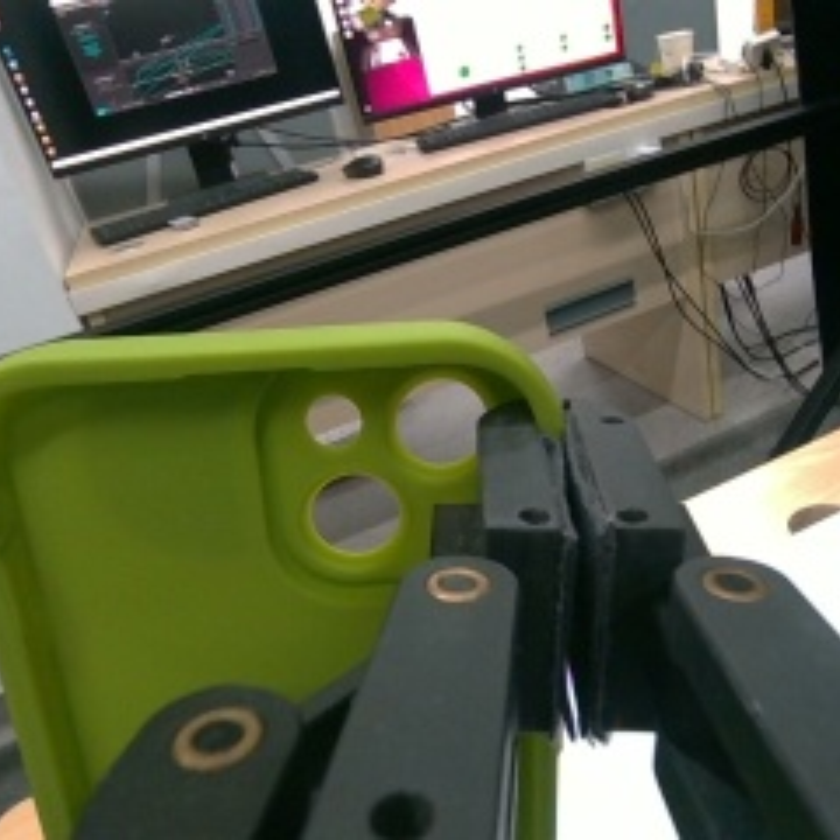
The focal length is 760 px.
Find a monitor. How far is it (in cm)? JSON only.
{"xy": [141, 78], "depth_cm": 148.9}
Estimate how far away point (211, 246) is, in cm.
124.4
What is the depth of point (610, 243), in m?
1.584
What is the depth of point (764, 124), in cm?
123.3
